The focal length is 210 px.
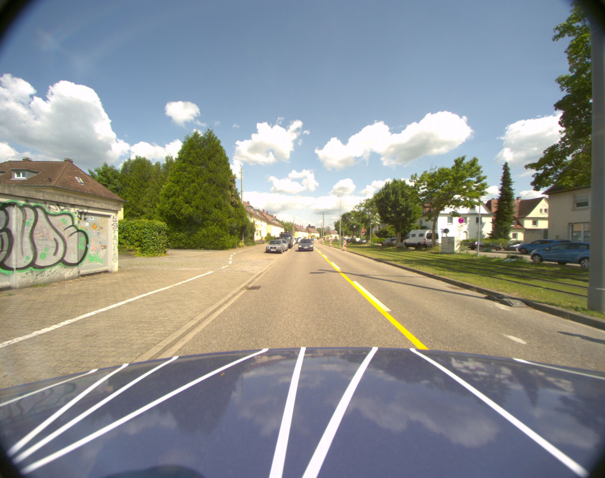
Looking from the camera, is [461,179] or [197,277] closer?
[197,277]

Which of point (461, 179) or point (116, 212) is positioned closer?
point (116, 212)

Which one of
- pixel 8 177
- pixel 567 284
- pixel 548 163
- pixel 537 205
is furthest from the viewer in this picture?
pixel 537 205

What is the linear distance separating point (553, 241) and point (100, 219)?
33.9 metres

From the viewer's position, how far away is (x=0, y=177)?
23.2 metres

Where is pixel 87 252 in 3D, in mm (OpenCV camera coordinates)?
(-7482, 400, 7368)

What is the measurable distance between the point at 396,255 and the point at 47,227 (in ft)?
71.6

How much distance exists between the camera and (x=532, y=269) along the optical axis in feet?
38.3

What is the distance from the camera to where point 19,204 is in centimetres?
552

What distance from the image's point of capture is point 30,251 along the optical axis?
18.8 feet

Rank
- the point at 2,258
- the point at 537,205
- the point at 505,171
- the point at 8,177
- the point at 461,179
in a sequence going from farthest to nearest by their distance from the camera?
the point at 537,205, the point at 505,171, the point at 8,177, the point at 461,179, the point at 2,258

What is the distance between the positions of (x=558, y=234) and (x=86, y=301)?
119ft

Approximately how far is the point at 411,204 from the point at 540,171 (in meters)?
18.8

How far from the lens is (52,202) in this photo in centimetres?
621

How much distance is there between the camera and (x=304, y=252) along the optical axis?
77.2 feet

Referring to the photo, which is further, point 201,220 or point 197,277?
point 201,220

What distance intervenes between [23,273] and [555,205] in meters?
38.1

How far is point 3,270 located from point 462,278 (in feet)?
46.9

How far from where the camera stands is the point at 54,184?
2212 cm

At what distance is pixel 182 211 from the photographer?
870 inches

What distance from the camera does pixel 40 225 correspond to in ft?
19.5

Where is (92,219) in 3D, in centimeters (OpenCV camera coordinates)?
(-747, -76, 750)

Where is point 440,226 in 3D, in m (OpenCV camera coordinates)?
(26.98, -2.91, 41.87)
